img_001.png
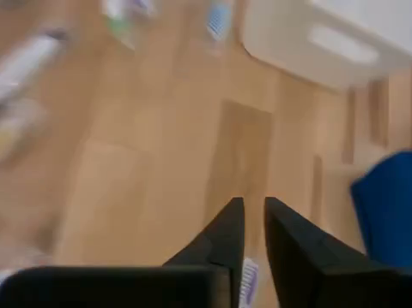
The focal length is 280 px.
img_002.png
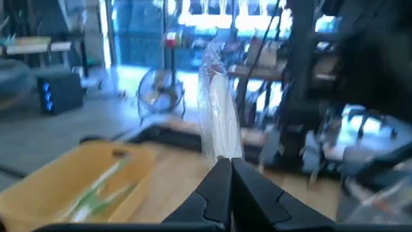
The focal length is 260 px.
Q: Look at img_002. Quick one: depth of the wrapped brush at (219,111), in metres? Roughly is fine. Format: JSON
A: {"answer_m": 0.13}
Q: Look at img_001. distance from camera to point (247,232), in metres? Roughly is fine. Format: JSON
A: {"answer_m": 0.21}
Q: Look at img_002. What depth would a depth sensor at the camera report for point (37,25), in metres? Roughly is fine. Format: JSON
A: {"answer_m": 3.34}
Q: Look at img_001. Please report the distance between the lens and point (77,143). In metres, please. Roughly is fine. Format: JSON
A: {"answer_m": 0.19}
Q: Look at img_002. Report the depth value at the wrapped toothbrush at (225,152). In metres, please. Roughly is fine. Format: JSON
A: {"answer_m": 0.12}
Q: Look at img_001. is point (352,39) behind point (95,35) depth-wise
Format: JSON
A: {"answer": false}
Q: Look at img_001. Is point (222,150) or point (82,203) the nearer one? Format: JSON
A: {"answer": "point (82,203)"}
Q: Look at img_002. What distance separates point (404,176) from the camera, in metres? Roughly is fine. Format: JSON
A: {"answer_m": 0.45}
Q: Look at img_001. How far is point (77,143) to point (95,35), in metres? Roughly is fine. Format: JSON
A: {"answer_m": 0.08}
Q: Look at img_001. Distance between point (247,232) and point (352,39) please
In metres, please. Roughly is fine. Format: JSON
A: {"answer_m": 0.15}
